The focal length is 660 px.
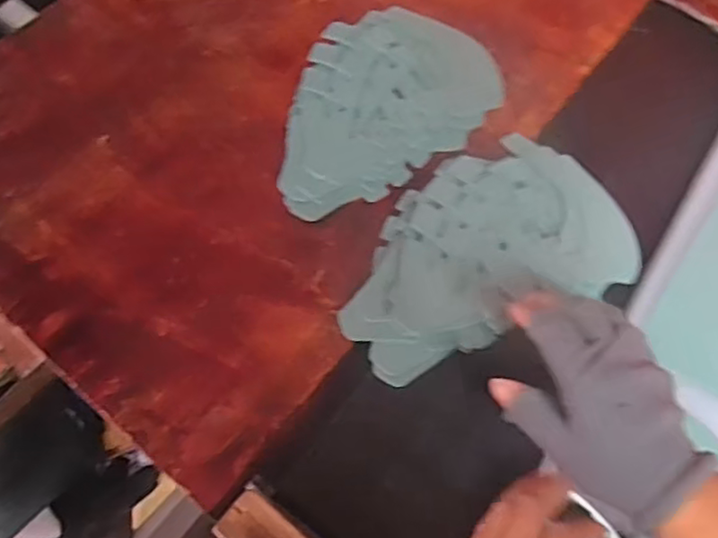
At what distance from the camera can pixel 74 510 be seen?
1.07m

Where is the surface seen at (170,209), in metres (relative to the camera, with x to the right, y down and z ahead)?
(-0.149, -0.047, 0.518)

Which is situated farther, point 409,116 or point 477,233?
point 409,116

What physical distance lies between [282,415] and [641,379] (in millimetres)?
232

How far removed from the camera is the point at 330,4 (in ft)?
2.01

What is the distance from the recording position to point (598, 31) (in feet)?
2.04

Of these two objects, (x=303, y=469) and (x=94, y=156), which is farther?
(x=94, y=156)

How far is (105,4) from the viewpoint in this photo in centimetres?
58.8

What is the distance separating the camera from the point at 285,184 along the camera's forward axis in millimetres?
519

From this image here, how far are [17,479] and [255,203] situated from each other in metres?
0.77

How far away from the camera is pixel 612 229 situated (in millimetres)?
507

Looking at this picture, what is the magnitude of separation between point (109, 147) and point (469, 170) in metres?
0.29

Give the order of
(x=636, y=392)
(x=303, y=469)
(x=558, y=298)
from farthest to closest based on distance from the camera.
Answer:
(x=303, y=469) → (x=558, y=298) → (x=636, y=392)

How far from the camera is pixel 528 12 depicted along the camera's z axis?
2.040ft

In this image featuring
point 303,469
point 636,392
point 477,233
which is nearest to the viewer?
point 636,392

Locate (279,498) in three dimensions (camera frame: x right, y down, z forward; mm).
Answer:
(-53, 152, 439)

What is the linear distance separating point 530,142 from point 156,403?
1.160ft

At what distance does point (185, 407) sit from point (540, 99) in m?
0.40

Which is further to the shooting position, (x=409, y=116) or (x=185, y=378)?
(x=409, y=116)

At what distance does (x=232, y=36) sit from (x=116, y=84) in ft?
0.37

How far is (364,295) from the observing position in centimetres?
48.2

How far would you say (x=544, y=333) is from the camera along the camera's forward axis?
37.8cm

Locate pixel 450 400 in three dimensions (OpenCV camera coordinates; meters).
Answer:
(0.067, 0.096, 0.479)
